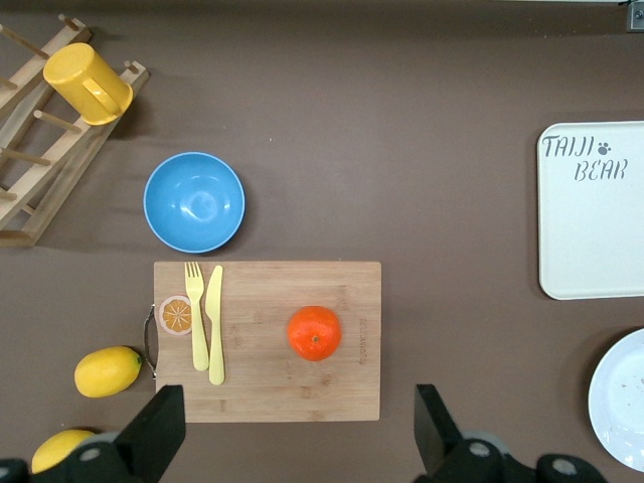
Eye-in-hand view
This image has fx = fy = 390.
the orange located at (314, 329) breadth:
7.3 centimeters
the blue bowl real width:
13.2 centimeters
